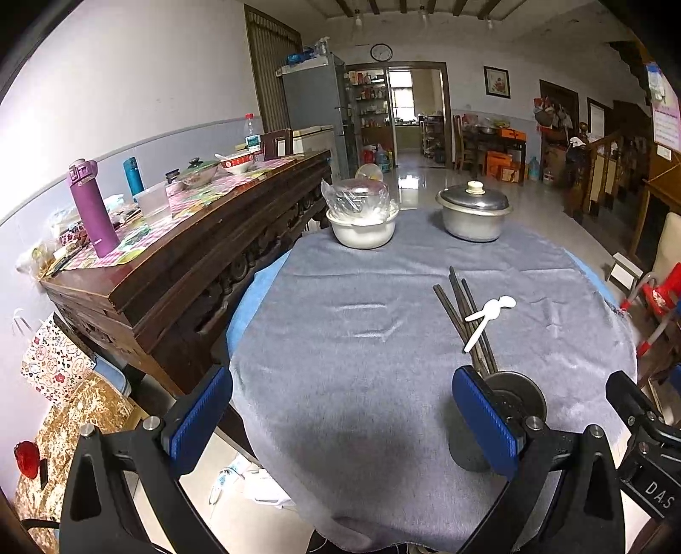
farther from lens, the spot at pixel [174, 245] or the spot at pixel [406, 307]	the spot at pixel [406, 307]
distant one of the spot at pixel [248, 283], the spot at pixel [125, 257]	the spot at pixel [248, 283]
camera proximity the spot at pixel [129, 294] vs the spot at pixel [427, 109]	the spot at pixel [129, 294]
depth at the spot at pixel [397, 160]	441.0 cm
